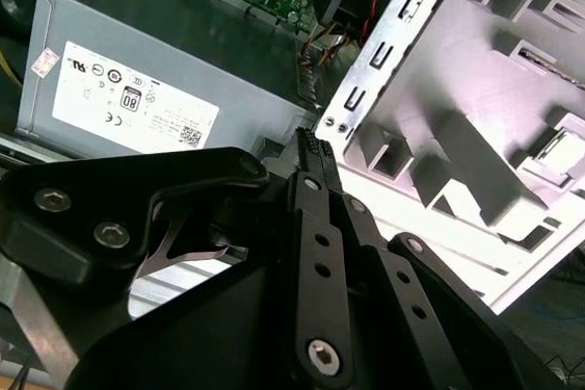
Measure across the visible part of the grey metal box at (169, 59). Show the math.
Real span ≈ 15.6 cm
Endpoints: (28, 64), (294, 55)
Span in the image = √((294 - 28)² + (64 - 55)²) = 266 px
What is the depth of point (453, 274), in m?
0.112
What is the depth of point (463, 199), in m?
0.412
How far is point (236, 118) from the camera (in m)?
0.209
